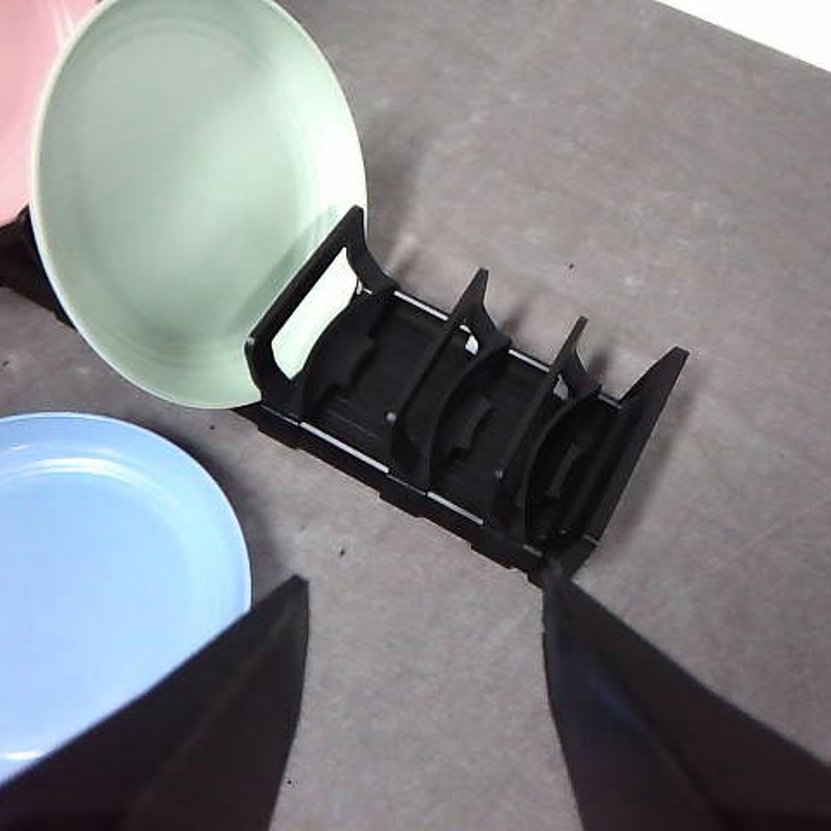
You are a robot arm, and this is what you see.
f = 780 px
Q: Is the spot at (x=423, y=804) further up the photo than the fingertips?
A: No.
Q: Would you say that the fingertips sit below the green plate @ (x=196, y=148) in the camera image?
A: Yes.
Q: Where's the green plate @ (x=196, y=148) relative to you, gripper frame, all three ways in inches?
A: left 4, up 2 and forward 12
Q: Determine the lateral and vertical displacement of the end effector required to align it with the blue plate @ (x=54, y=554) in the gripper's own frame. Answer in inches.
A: left 7 and down 5
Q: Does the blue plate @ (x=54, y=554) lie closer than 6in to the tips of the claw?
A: No.
